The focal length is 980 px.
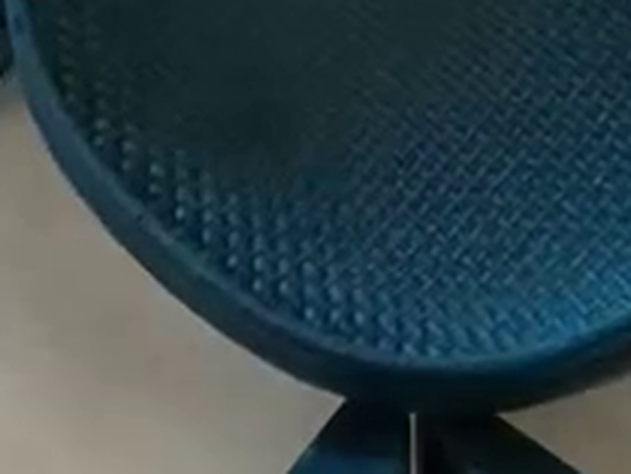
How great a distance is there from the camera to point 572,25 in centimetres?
9.6

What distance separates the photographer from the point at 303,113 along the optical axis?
9.8cm

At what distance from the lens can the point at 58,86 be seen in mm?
99

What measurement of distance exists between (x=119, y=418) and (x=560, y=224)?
0.068 metres

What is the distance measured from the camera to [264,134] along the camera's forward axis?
0.098 m

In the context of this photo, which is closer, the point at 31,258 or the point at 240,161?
the point at 240,161

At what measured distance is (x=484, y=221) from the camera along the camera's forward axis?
0.305ft

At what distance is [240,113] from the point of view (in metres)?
0.099

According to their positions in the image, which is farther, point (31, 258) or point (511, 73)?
point (31, 258)

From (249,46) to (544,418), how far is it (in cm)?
5.3

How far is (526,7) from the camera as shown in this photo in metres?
0.097

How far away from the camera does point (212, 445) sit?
0.126 m

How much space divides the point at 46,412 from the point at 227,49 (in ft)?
0.204

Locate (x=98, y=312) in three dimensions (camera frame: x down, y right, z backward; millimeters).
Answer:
(10, -29, -134)

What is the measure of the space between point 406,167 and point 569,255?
1.8cm

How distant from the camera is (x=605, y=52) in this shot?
9.5 centimetres

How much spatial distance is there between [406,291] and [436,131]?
0.016 metres

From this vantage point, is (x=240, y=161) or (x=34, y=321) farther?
(x=34, y=321)

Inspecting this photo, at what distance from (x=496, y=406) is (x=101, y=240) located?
65 mm

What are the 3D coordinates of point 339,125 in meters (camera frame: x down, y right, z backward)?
(-0.011, 0.002, -0.097)

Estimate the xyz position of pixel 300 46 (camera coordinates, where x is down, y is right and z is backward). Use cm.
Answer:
(-1.9, -0.1, -9.9)
